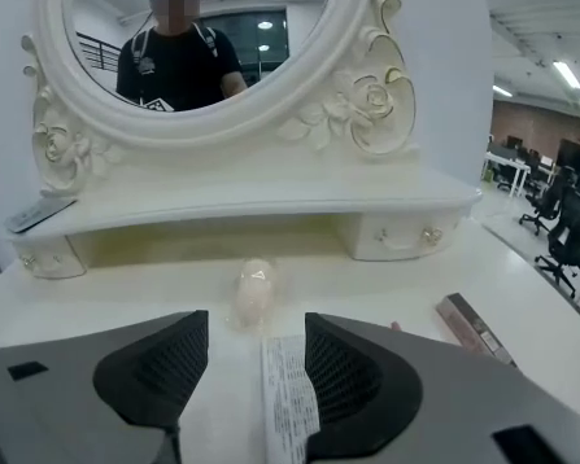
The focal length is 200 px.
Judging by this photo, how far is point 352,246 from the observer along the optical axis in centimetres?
24.6

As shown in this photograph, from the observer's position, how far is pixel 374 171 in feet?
0.971

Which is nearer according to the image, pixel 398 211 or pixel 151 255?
pixel 398 211

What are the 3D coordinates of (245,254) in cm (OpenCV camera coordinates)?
(-5.9, 3.1, 25.8)

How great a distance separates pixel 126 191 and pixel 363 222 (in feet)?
1.143

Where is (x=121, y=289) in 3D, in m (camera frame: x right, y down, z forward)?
(-0.207, 0.077, 0.189)

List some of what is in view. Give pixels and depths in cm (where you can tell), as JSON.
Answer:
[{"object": "brown box", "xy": [474, 328]}, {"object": "white printed tube", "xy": [286, 408]}, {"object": "sponge", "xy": [253, 289], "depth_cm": 16.4}]

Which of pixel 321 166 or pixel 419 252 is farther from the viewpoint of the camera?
pixel 321 166

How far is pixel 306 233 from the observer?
0.983ft

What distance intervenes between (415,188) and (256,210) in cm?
19.0

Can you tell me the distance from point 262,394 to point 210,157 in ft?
0.908

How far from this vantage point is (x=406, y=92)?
9.31 inches

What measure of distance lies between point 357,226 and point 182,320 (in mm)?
201

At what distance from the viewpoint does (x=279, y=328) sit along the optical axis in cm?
17.0

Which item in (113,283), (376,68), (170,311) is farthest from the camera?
(376,68)

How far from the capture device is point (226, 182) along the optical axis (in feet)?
0.888

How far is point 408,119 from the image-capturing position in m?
0.259

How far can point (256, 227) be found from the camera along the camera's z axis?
0.312m
